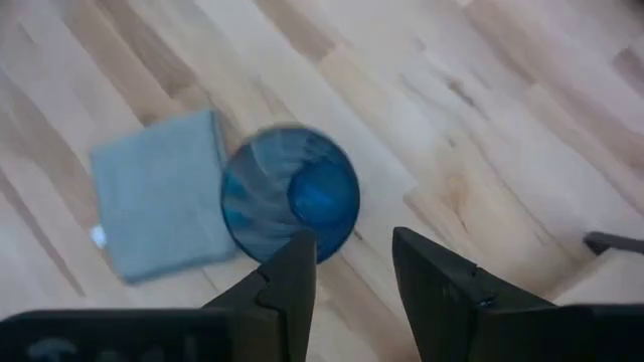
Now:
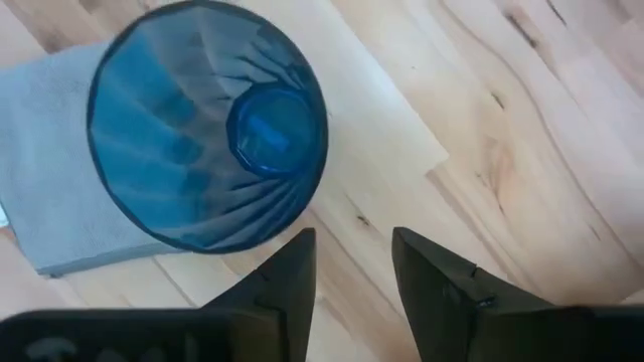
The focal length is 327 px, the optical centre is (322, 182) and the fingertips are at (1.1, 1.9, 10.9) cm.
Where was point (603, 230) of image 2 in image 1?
[547, 239]
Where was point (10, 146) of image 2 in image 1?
[109, 191]
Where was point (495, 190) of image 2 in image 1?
[457, 210]
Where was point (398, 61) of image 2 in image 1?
[377, 120]
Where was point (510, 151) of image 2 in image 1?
[464, 180]
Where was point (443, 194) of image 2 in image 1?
[418, 214]
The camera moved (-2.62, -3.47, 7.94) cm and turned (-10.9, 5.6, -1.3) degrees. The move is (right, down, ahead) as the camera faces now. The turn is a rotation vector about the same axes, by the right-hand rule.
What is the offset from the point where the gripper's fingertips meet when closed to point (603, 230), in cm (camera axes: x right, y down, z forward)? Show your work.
In image 1: (547, 239)
Lens distortion: small
Without the rotation = (547, 239) rotated by (10.9, -5.6, 1.3) degrees = (499, 179)
Parallax in x = 499 - 603 = -104 px
Pixels from centre = 499 - 322 = 177 px
Depth = (focal length * move right - pixels from centre * move ahead) / parallax = (327 * (-2.62) - 177 * 7.94) / (-104) = (-856.74 - 1405.38) / (-104) = -2262.12 / (-104) = 21.8 cm
Right of the camera ~ 19.0 cm
Down from the camera ~ 3.3 cm
Offset = (right, down, depth) - fingertips = (19.0, 3.3, 21.8) - (1.1, 1.9, 10.9) = (17.9, 1.4, 10.9) cm
If I closed now, would that point be between the fingertips? no
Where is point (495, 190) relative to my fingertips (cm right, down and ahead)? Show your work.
In image 1: (457, 210)
Lens distortion: small
Without the rotation = (457, 210) rotated by (10.9, -5.6, 1.3) degrees = (421, 150)
Parallax in x = 421 - 495 = -74 px
Pixels from centre = 421 - 322 = 99 px
Depth = (focal length * move right - pixels from centre * move ahead) / parallax = (327 * (-2.62) - 99 * 7.94) / (-74) = (-856.74 - 786.06) / (-74) = -1642.8 / (-74) = 22.2 cm
Right of the camera = (x - centre x) * depth / focal length = (495 - 322) * 22.2 / 327 = 11.7 cm
Down from the camera = (y - centre y) * depth / focal length = (190 - 182) * 22.2 / 327 = 0.5 cm
Offset = (right, down, depth) - fingertips = (11.7, 0.5, 22.2) - (1.1, 1.9, 10.9) = (10.6, -1.4, 11.3) cm
If I closed now, would that point be between the fingertips? no
